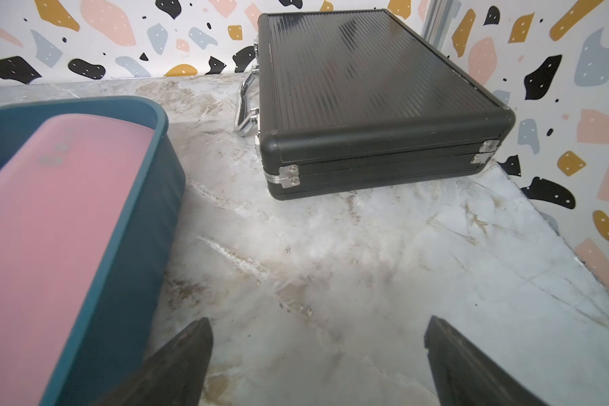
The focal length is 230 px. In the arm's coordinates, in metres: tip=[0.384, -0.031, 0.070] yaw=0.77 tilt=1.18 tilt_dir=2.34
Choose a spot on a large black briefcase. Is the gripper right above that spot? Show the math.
Large black briefcase: pixel (370, 114)
Where the gripper would land: (320, 358)
Offset right in the picture: about 0.037 m
Offset up in the picture: about 0.139 m
Picture right, in the arm's axes = (cos(yaw), sin(yaw)) = (cos(0.77), sin(0.77)) = (0.718, 0.696)
Picture up, in the arm's axes = (-sin(yaw), cos(yaw)) = (-0.696, 0.718)
Move = offset right * picture right + offset up * picture up = 0.037 * (0.718, 0.696) + 0.139 * (-0.696, 0.718) = (-0.070, 0.126) m
Target = tip + move = (0.384, -0.031) + (-0.070, 0.126) = (0.314, 0.095) m
Distance to move = sqrt((-0.070)^2 + 0.126^2) = 0.144 m
Lined up (within 0.02 m)? 0.144 >= 0.02, so no
